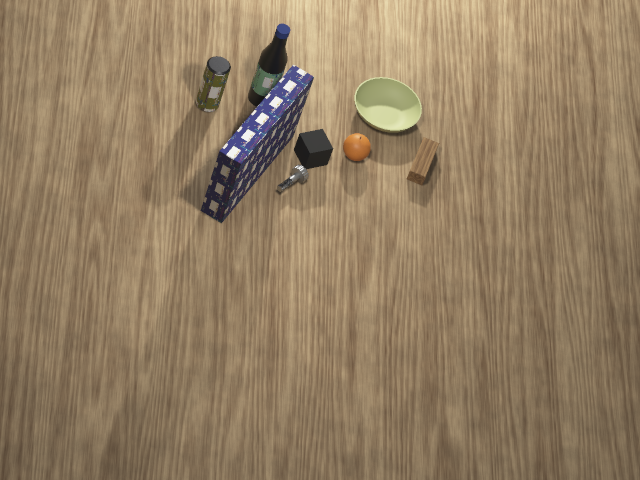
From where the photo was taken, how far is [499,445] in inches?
204.95

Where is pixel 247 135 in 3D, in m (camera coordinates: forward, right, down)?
(5.285, -0.151, -0.218)

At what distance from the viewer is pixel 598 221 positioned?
564.4cm

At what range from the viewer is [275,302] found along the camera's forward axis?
5.296 meters

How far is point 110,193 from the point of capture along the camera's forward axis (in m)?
5.371

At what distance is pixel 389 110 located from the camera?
5.696 meters

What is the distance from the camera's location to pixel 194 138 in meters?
5.518

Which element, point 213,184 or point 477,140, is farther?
point 477,140

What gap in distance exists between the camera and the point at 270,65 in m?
5.509

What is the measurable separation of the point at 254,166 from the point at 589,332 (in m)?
0.804

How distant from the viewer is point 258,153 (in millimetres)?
5338

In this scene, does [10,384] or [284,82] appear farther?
[284,82]

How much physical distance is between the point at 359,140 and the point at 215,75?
13.76 inches

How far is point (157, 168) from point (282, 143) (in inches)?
11.15

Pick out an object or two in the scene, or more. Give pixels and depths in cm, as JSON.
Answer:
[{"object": "bolt", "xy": [296, 176], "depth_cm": 548.4}]

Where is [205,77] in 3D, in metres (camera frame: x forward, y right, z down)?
(5.498, -0.249, -0.353)

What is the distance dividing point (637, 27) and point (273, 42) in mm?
1034
